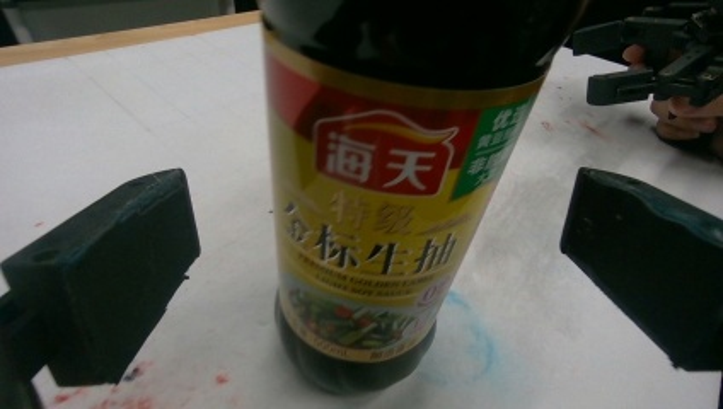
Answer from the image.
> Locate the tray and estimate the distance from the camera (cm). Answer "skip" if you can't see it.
skip
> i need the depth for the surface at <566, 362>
Close to 18.8cm.
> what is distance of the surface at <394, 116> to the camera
I'd say 8.4cm.
